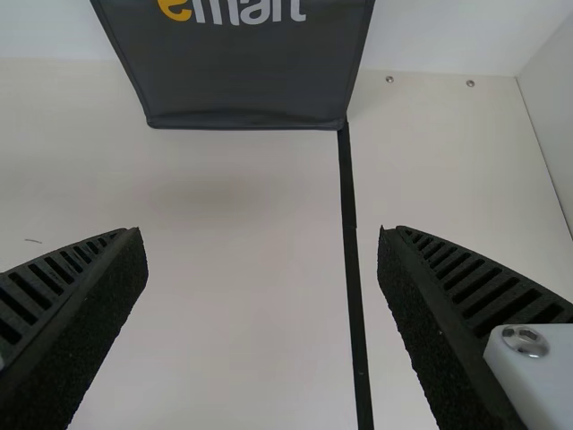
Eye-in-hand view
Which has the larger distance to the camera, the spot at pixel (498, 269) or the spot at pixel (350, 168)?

the spot at pixel (350, 168)

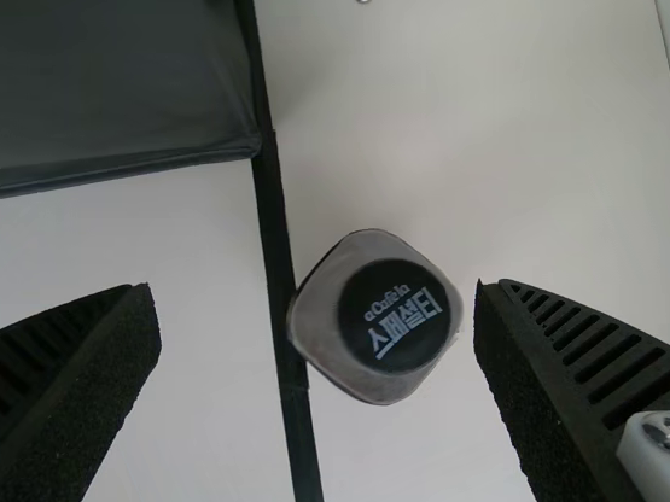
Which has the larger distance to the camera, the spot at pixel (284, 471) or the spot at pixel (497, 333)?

the spot at pixel (284, 471)

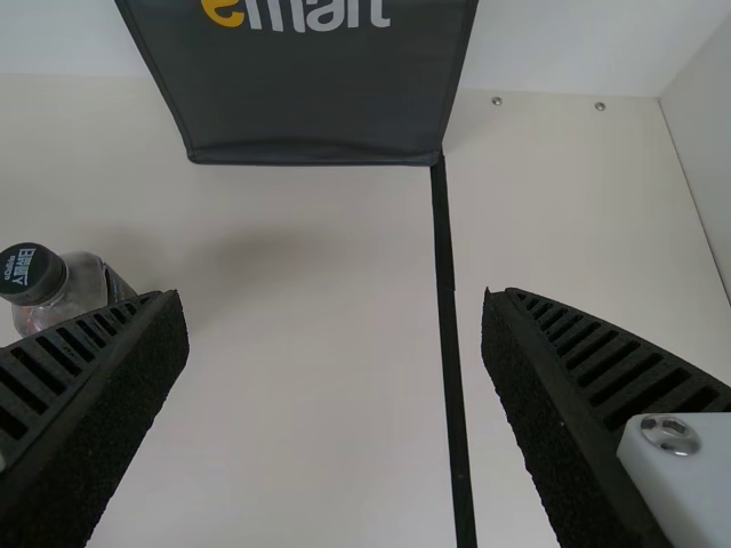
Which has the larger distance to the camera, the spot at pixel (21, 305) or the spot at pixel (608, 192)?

the spot at pixel (608, 192)

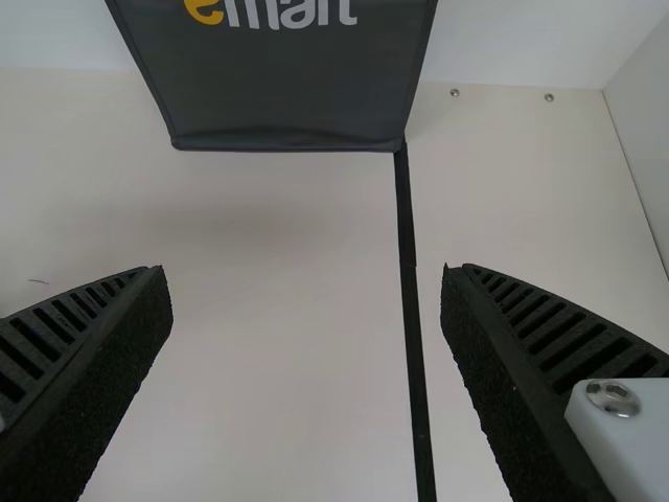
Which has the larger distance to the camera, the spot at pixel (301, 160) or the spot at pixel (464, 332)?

the spot at pixel (301, 160)

